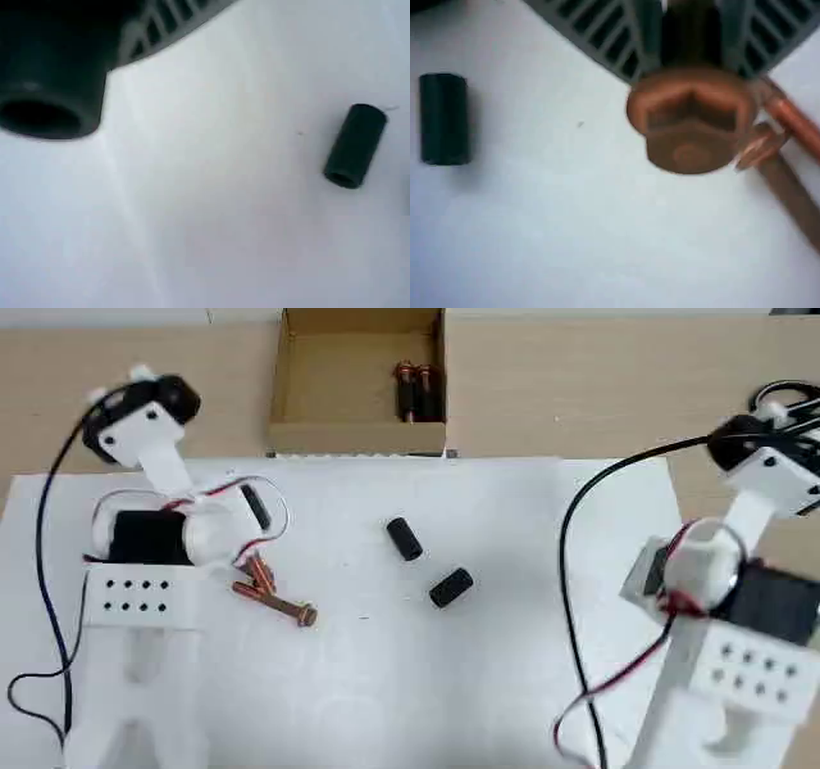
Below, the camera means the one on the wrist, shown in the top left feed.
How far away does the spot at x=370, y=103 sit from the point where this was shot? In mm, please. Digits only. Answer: 241
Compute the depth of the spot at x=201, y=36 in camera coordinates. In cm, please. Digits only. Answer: 25.1
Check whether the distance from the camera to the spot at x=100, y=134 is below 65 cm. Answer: Yep.
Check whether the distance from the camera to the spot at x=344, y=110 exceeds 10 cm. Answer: Yep.
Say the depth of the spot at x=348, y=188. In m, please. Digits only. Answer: 0.248
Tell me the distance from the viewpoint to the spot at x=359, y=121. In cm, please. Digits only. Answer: 22.7
